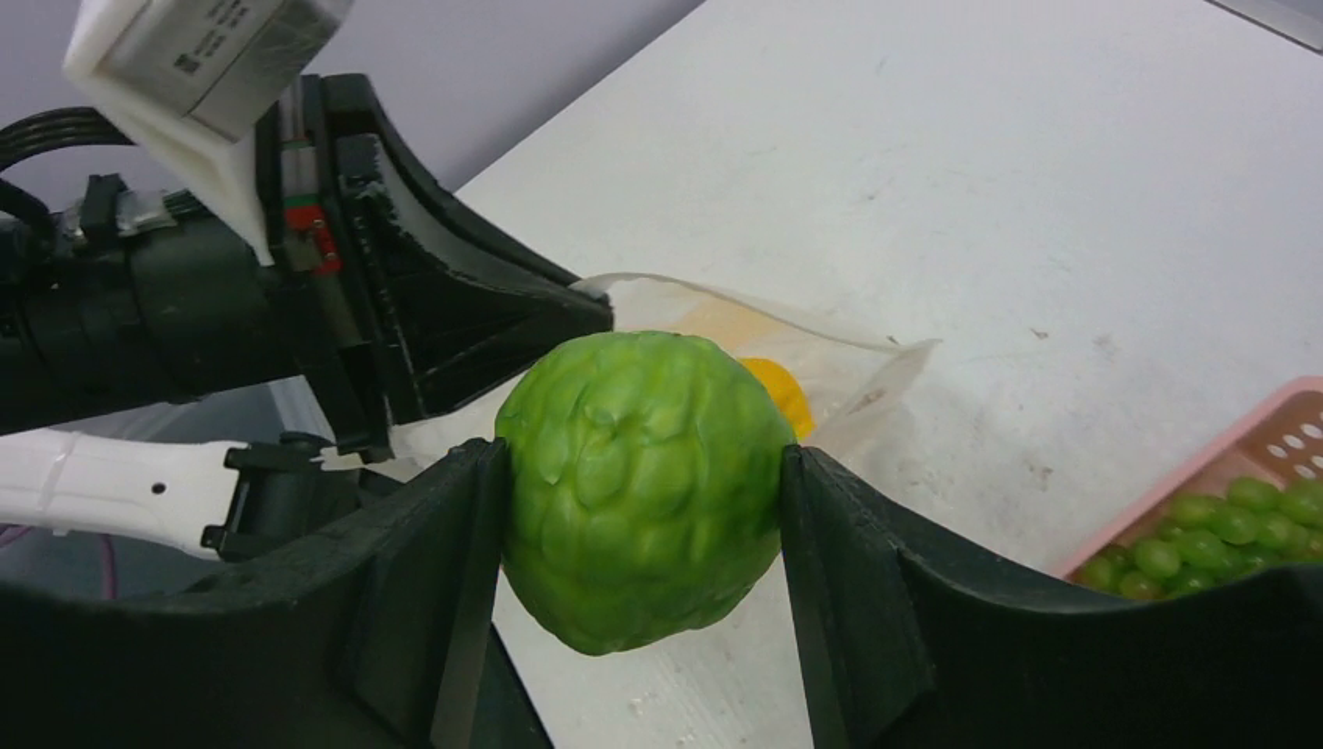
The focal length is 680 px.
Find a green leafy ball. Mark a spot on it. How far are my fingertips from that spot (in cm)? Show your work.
Where the fingertips would meet: at (642, 456), depth ≈ 14.9 cm
Green leafy ball: at (645, 433), depth ≈ 12.7 cm
Forward = object depth - fingertip depth = 12.7 - 14.9 = -2.2 cm
Right of the fingertips ≈ 0.1 cm
Down from the fingertips ≈ -0.7 cm
Total distance = √(forward² + right² + down²) = √((-2.2)² + 0.1² + (-0.7)²) = 2.3 cm
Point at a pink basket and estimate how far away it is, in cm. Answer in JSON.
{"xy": [1270, 448], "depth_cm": 36.7}
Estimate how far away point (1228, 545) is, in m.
0.338
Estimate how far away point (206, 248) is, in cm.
17.5
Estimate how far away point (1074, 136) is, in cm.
49.4
